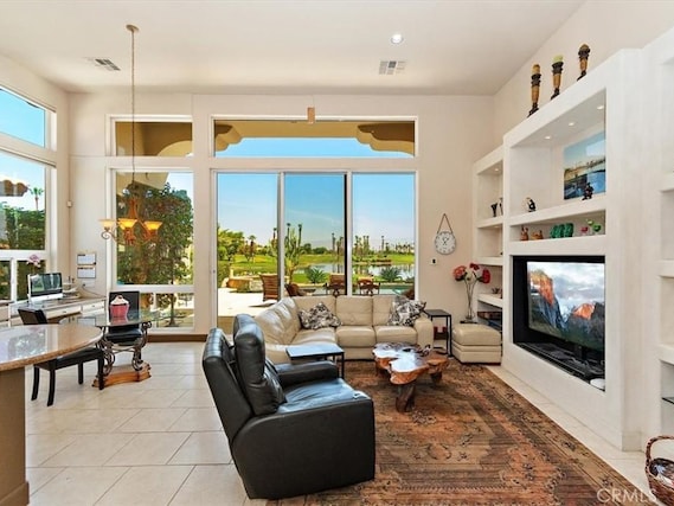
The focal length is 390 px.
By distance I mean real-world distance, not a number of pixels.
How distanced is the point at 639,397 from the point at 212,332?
3.15 m

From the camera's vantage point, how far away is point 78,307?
571 centimetres

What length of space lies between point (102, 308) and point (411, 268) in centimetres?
519

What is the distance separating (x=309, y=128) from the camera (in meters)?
6.64

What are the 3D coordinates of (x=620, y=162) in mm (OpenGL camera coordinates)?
(2177, 692, -2944)

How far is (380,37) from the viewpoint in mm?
4755

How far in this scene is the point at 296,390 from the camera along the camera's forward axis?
2.96 meters

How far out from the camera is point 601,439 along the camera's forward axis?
300 centimetres

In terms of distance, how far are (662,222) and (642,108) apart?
2.86ft

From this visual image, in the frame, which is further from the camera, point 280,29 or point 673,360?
point 280,29

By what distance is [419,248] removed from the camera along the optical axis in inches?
257

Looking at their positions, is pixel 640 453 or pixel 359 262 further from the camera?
pixel 359 262

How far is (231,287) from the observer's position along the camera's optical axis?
6.72 meters

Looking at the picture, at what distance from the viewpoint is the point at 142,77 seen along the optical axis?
19.3 feet

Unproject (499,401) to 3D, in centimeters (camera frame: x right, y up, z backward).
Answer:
(162, -147, -383)

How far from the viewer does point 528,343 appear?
4.66 meters

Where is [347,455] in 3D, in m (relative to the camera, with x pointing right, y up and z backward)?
(0.07, -1.24, -2.36)

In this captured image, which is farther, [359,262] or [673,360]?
[359,262]

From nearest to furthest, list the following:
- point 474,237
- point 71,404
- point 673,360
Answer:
point 673,360, point 71,404, point 474,237

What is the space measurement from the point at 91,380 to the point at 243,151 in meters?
4.04

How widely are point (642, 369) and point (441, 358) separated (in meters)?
1.66

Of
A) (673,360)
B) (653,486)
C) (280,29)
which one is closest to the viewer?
(653,486)

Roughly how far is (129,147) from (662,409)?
7663 millimetres
